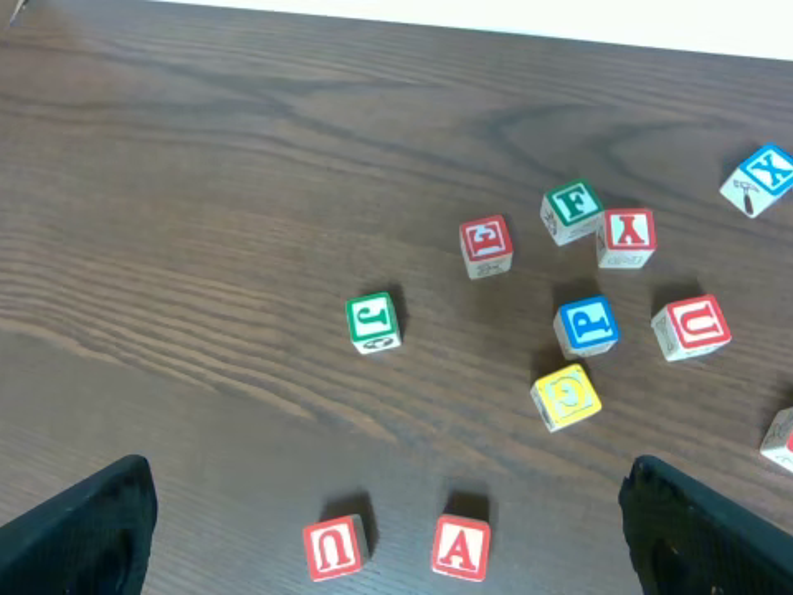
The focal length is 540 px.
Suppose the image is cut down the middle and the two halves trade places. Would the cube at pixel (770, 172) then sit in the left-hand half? Yes
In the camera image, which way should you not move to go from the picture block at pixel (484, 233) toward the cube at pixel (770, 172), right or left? Left
